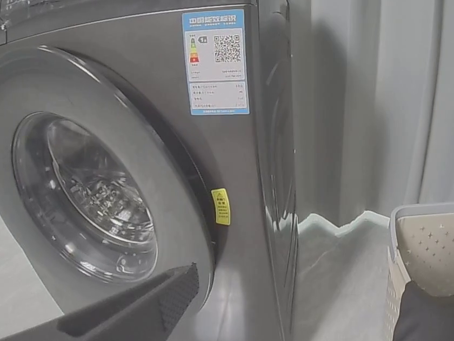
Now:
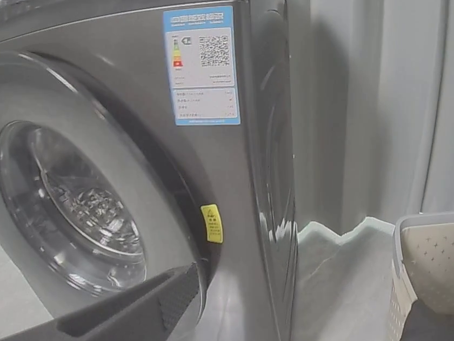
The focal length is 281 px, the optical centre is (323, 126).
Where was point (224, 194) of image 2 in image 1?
[232, 180]
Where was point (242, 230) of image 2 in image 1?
[248, 217]
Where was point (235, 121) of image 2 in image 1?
[245, 111]
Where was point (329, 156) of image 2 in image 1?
[329, 152]
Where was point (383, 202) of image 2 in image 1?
[380, 195]
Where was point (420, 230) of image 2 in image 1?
[415, 220]
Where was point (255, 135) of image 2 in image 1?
[262, 127]
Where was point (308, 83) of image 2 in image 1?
[308, 81]
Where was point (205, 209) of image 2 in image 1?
[215, 192]
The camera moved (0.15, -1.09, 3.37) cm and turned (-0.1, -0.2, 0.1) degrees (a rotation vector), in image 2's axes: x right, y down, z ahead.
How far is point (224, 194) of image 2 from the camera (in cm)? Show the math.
In image 1: (232, 180)
Lens distortion: too large to triangulate
Depth ≈ 29.0 cm
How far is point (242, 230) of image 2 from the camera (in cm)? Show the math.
In image 1: (248, 217)
Lens distortion: too large to triangulate
Depth ≈ 30.7 cm
